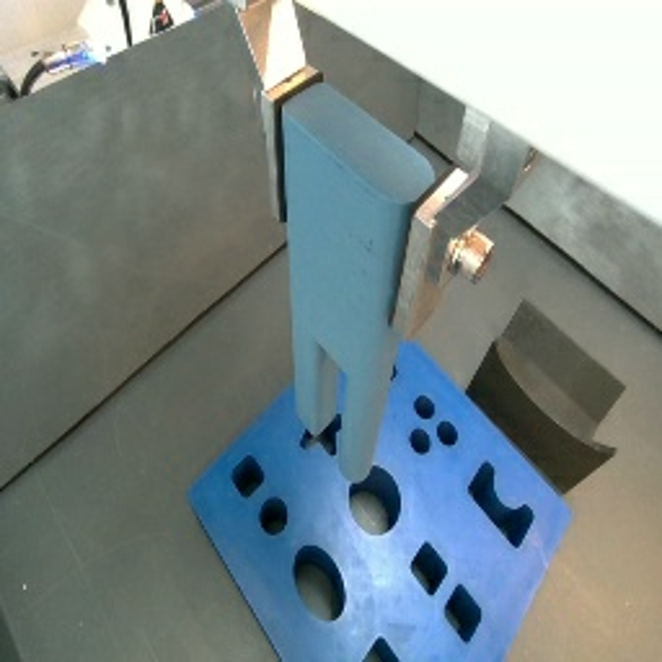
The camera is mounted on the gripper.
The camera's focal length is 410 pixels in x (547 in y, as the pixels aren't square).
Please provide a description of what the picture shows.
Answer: A metal gripper holds a blue-grey, two-pronged piece above a blue board with holes, beside a dark block with a curved face on a grey surface.
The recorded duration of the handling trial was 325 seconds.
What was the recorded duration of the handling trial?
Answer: 325 seconds
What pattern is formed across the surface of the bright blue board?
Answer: Cut-out holes of various shapes
Which one's nearer, the point at (x=554, y=288) or the point at (x=254, y=590)?
Answer: the point at (x=254, y=590)
How far from the camera would you say the blue slab at pixel (x=391, y=508) is? (Unit: millimetres)
Answer: 357 mm
Which is closer: the point at (x=223, y=549), the point at (x=246, y=412)?
Answer: the point at (x=223, y=549)
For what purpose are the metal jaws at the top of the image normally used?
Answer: Gripping and holding objects
In terms of depth, which comes first from the camera: the point at (x=32, y=205) or the point at (x=634, y=500)?
Answer: the point at (x=32, y=205)
